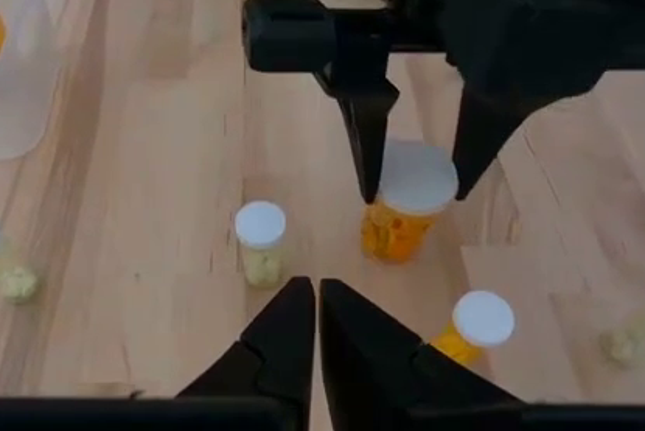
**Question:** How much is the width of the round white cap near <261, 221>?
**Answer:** roughly 26 millimeters

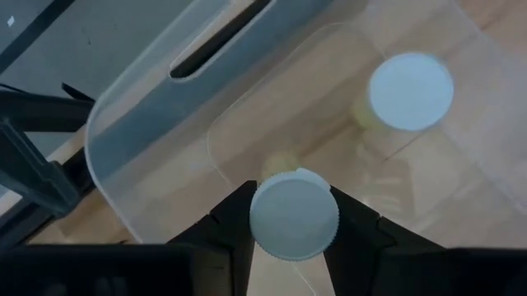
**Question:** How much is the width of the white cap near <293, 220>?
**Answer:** roughly 25 millimeters

